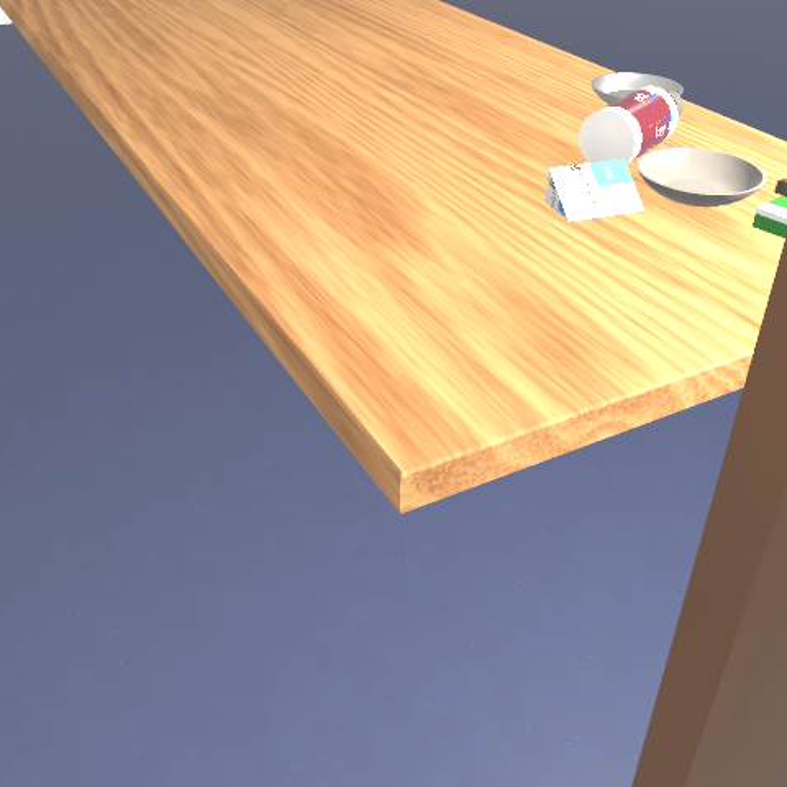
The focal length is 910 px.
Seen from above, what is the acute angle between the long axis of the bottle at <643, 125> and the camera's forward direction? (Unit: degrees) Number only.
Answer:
38
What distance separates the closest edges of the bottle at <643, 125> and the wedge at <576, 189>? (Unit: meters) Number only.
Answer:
0.034
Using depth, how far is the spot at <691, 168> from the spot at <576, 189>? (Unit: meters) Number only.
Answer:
0.135
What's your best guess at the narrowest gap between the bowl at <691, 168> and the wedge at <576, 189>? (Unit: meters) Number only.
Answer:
0.008
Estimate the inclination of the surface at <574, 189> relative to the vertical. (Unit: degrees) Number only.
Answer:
54
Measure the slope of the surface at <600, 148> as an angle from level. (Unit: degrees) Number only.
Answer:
90
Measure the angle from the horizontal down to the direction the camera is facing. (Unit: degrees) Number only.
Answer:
35
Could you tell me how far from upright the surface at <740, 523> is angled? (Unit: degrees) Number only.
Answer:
0
